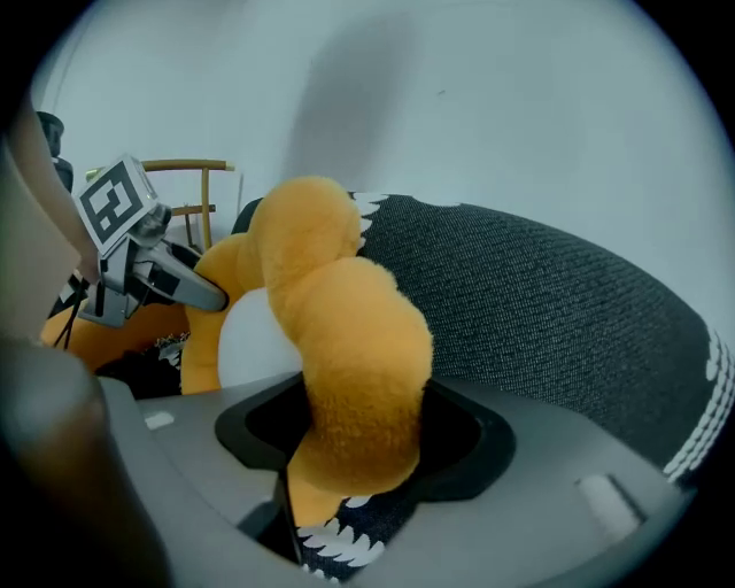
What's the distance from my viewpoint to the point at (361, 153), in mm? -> 187mm
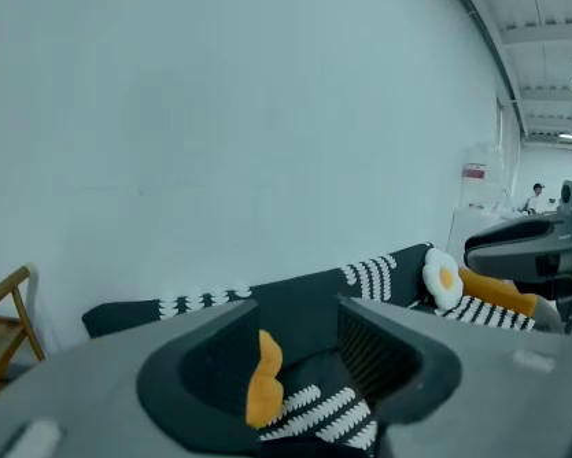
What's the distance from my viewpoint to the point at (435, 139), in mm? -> 885mm
